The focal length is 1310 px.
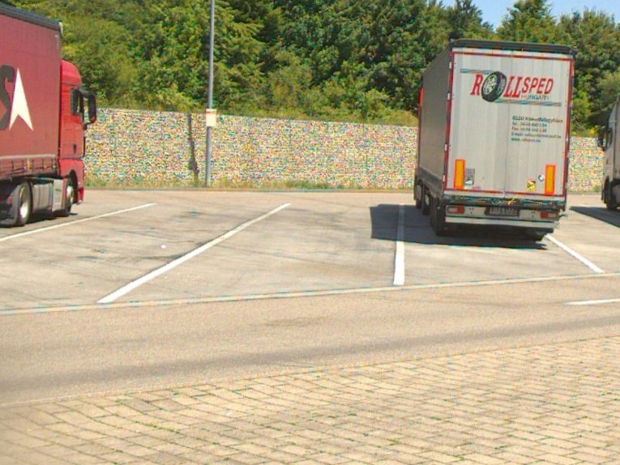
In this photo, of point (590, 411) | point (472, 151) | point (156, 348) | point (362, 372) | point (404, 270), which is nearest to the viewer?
point (590, 411)

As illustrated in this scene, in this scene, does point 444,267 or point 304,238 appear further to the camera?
point 304,238

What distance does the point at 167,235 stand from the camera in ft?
86.0

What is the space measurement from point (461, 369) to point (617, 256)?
55.3 feet

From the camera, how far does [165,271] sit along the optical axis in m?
19.3

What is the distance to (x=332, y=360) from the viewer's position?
35.5ft

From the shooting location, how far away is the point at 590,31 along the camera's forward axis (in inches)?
2820

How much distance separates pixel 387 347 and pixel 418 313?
11.2 ft

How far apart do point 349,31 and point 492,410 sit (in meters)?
50.7

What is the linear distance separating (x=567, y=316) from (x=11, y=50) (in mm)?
14373

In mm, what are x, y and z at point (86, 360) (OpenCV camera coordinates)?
(-1757, 965, 10603)

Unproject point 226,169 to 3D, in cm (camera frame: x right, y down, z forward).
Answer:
(-314, -227, 4970)

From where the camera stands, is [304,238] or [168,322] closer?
[168,322]

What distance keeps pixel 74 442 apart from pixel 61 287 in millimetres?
10506

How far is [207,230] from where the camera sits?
2771 cm

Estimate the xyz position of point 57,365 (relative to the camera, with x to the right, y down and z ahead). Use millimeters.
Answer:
(-1925, 971, 10296)

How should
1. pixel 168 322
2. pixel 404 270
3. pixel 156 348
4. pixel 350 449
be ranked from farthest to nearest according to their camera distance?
1. pixel 404 270
2. pixel 168 322
3. pixel 156 348
4. pixel 350 449

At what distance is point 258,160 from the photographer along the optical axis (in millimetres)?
50723

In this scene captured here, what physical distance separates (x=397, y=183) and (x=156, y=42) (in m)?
11.5

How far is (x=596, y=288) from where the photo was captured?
18385mm

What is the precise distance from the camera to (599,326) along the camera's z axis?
44.1 ft

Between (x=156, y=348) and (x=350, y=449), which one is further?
(x=156, y=348)

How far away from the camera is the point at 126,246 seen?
2307 centimetres
